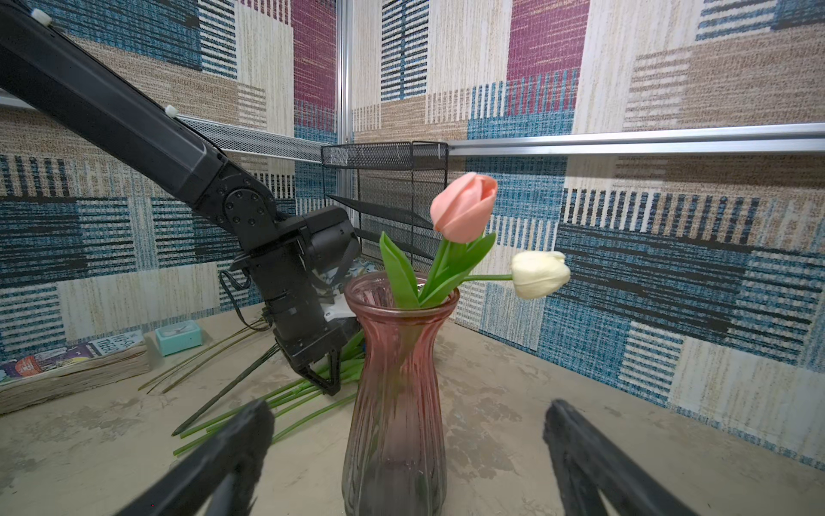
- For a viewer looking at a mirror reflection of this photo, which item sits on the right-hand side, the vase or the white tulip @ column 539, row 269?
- The vase.
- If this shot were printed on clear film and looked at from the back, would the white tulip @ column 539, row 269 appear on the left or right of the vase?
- Left.
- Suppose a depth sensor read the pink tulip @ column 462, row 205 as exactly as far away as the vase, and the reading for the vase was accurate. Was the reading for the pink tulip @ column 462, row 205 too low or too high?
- Too high.
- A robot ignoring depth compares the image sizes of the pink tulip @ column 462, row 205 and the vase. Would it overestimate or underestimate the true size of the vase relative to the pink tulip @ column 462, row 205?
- Underestimate.
